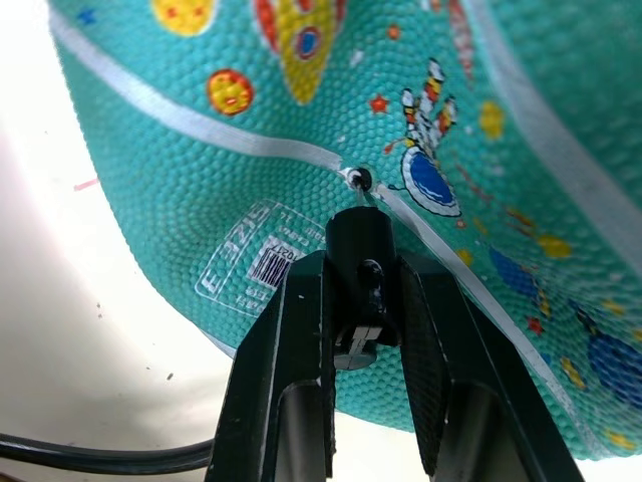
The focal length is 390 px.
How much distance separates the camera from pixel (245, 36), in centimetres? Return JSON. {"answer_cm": 6.4}
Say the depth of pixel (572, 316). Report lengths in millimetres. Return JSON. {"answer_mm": 79}
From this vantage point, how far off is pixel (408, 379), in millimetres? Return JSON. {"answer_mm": 81}
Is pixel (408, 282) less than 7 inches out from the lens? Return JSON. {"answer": true}
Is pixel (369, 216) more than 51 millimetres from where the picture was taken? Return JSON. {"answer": true}
